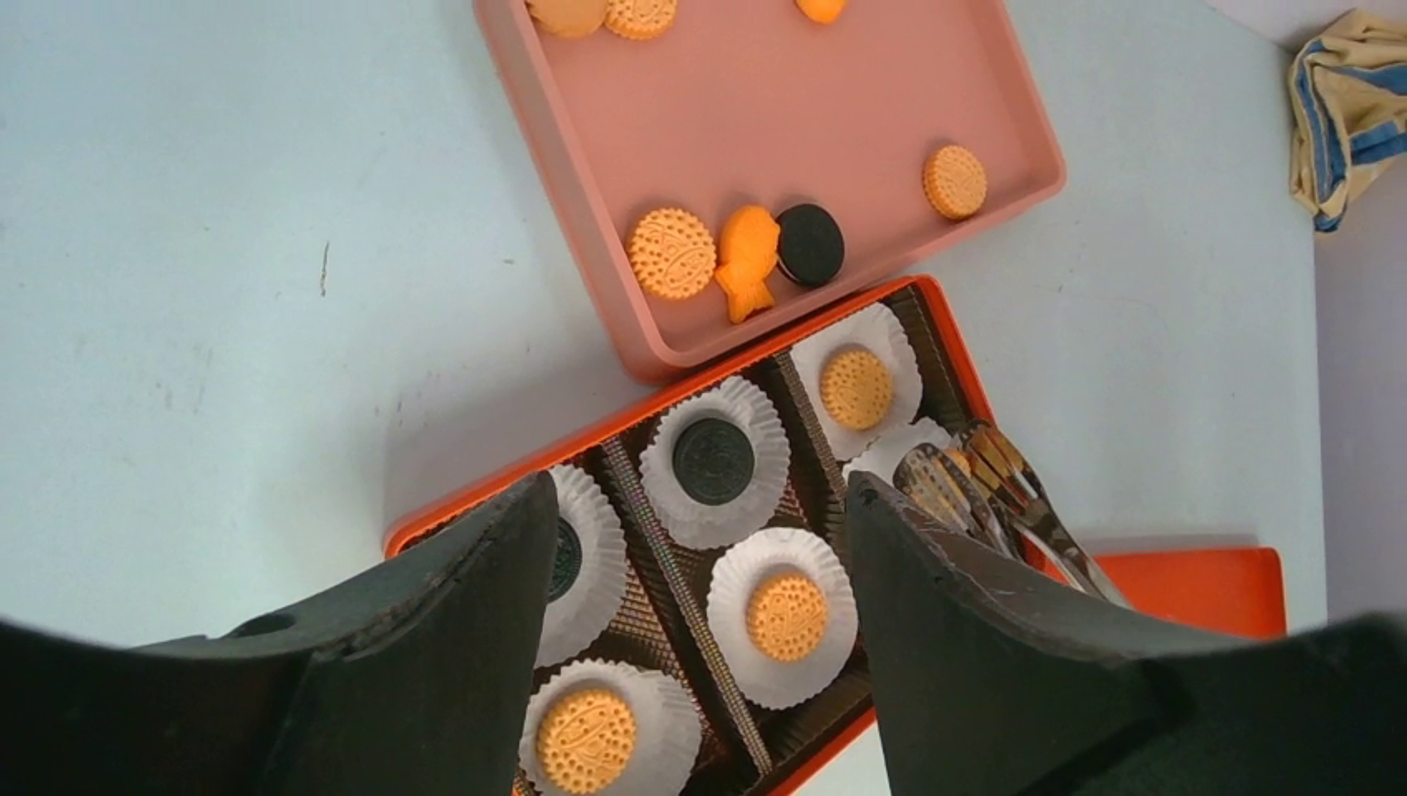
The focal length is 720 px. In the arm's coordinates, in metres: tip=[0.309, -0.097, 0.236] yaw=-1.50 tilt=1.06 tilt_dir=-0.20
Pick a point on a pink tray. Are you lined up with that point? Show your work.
Pink tray: pixel (769, 108)
Spot straight below the gripper: (507, 488)
Error right in the picture ≈ 0.141 m
Error up in the picture ≈ 0.221 m
Picture right, in the arm's axes = (cos(yaw), sin(yaw)) = (cos(-1.50), sin(-1.50)) = (0.071, -0.997)
Picture up, in the arm's axes = (-sin(yaw), cos(yaw)) = (0.997, 0.071)
Move = error right × picture right + error up × picture up = 0.141 × (0.071, -0.997) + 0.221 × (0.997, 0.071) = (0.230, -0.125) m
New position = tip + move = (0.309, -0.097) + (0.230, -0.125) = (0.539, -0.222) m
Length of the move = √(0.230² + (-0.125)²) = 0.262 m
Lined up (within 0.02 m)? 0.262 ≥ 0.02, so no
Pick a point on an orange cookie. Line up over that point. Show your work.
Orange cookie: pixel (671, 249)
Spot straight below the gripper: (507, 488)
Error right in the picture ≈ 0.074 m
Error up in the picture ≈ 0.122 m
Picture right, in the arm's axes = (cos(yaw), sin(yaw)) = (cos(-1.50), sin(-1.50)) = (0.071, -0.997)
Picture up, in the arm's axes = (-sin(yaw), cos(yaw)) = (0.997, 0.071)
Move = error right × picture right + error up × picture up = 0.074 × (0.071, -0.997) + 0.122 × (0.997, 0.071) = (0.127, -0.065) m
New position = tip + move = (0.309, -0.097) + (0.127, -0.065) = (0.436, -0.162) m
Length of the move = √(0.127² + (-0.065)²) = 0.143 m
Lined up before the move (within 0.02 m)? 0.143 ≥ 0.02, so no
